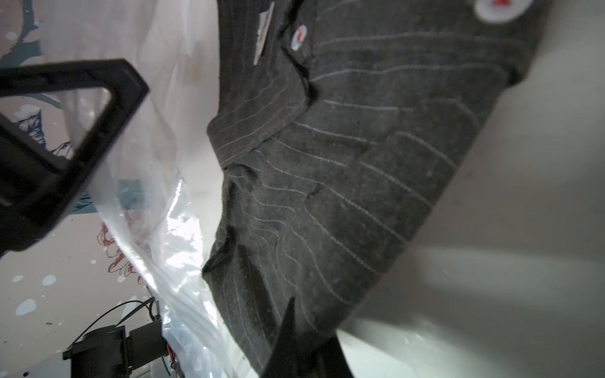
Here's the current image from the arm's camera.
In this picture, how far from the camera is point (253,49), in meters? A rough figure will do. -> 0.13 meters
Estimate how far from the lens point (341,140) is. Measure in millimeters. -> 78 millimeters
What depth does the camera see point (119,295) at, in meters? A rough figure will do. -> 0.61 meters
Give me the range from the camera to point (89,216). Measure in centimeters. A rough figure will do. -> 58 centimeters
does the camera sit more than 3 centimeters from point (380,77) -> Yes
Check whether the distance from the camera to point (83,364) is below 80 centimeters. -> Yes
